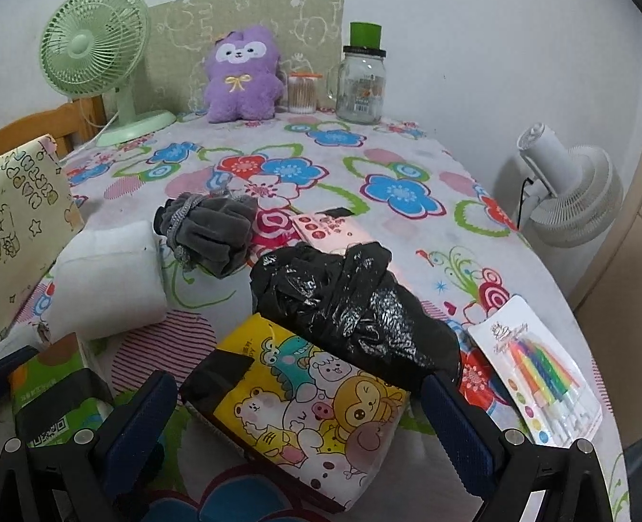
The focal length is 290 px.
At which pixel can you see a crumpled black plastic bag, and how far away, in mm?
(348, 307), 117 mm

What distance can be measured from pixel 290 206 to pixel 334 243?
67mm

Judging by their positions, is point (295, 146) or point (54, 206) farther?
point (295, 146)

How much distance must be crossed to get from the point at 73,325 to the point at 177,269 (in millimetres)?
76

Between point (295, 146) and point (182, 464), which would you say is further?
point (295, 146)

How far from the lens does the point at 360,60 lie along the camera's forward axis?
1.287ft

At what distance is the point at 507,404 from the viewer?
113mm

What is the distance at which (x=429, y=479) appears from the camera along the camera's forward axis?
0.088 m

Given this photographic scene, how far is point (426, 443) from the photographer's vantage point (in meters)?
0.100

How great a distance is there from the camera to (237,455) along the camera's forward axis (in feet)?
0.302

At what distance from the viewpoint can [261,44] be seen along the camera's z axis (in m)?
0.421

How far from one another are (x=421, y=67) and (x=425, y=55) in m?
0.032

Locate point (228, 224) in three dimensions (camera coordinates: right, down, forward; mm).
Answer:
(-51, -21, 157)

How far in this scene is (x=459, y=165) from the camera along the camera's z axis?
1.181ft

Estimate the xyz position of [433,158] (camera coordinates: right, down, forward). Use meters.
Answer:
(0.154, -0.142, 0.365)

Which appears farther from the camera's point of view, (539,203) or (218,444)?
(539,203)

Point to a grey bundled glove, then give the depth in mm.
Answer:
(205, 234), 152 mm

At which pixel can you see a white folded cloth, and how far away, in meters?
(109, 287), 0.123 meters

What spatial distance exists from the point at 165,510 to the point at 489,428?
0.117 m

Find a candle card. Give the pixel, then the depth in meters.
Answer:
(539,372), 0.120 meters

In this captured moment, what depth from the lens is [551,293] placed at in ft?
0.590

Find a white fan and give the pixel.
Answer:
(567, 192)

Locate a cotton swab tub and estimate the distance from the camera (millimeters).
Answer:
(303, 93), 480 millimeters
